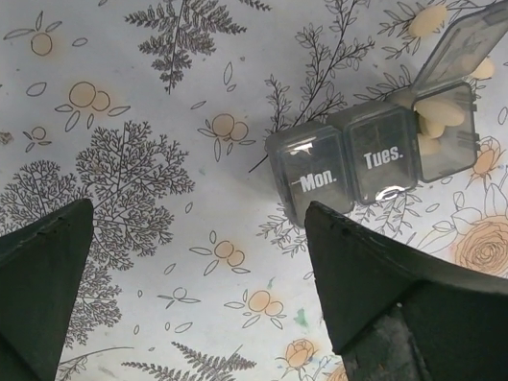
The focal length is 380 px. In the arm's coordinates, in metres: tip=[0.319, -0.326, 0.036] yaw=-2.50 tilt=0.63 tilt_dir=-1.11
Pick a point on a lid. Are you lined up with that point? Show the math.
Lid: pixel (472, 35)
Going straight down, the gripper lands at: (191, 189)
Gap right in the picture ≈ 0.088 m
Gap up in the picture ≈ 0.065 m
Picture right, in the arm's axes = (cos(yaw), sin(yaw)) = (cos(-2.50), sin(-2.50)) = (-0.801, -0.598)
Picture up, in the arm's axes = (-sin(yaw), cos(yaw)) = (0.598, -0.801)
Move = gap right × picture right + gap up × picture up = 0.088 × (-0.801, -0.598) + 0.065 × (0.598, -0.801) = (-0.032, -0.105) m
New position = tip + move = (0.319, -0.326) + (-0.032, -0.105) = (0.287, -0.431) m
Distance to move = √((-0.032)² + (-0.105)²) = 0.110 m
Lined up (within 0.02 m)? 0.110 ≥ 0.02, so no
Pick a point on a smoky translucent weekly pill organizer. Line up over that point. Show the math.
Smoky translucent weekly pill organizer: pixel (374, 148)
Going straight down, the gripper lands at: (191, 189)
Gap right in the picture ≈ 0.072 m
Gap up in the picture ≈ 0.023 m
Picture right, in the arm's axes = (cos(yaw), sin(yaw)) = (cos(-2.50), sin(-2.50)) = (-0.801, -0.598)
Picture up, in the arm's axes = (-sin(yaw), cos(yaw)) = (0.598, -0.801)
Move = gap right × picture right + gap up × picture up = 0.072 × (-0.801, -0.598) + 0.023 × (0.598, -0.801) = (-0.044, -0.061) m
New position = tip + move = (0.319, -0.326) + (-0.044, -0.061) = (0.275, -0.387) m
Distance to move = √((-0.044)² + (-0.061)²) = 0.075 m
Lined up before the move (within 0.02 m)? 0.075 ≥ 0.02, so no
